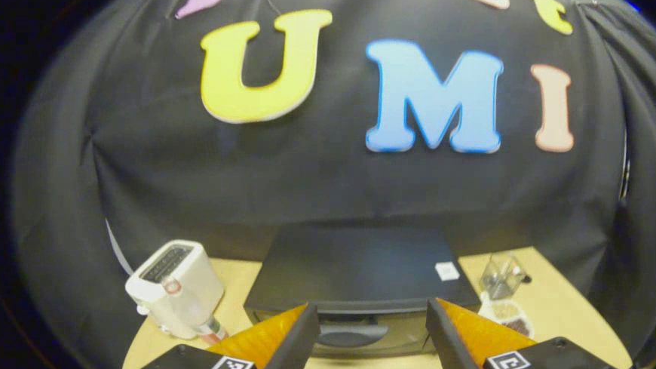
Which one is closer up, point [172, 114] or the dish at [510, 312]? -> the dish at [510, 312]
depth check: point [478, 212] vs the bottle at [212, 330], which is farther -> point [478, 212]
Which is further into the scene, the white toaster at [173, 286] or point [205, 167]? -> point [205, 167]
